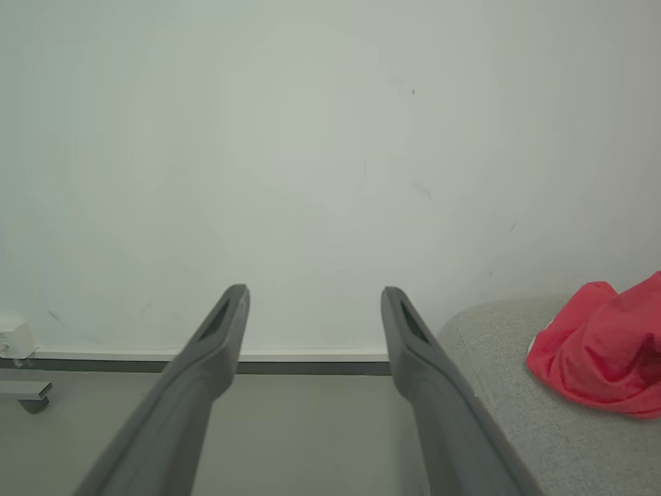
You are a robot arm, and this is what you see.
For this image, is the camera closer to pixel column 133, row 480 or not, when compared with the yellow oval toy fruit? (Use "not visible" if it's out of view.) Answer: not visible
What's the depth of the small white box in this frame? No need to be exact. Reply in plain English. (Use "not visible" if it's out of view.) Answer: Depth: 29 inches.
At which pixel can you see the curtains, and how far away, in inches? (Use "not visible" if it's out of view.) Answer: not visible
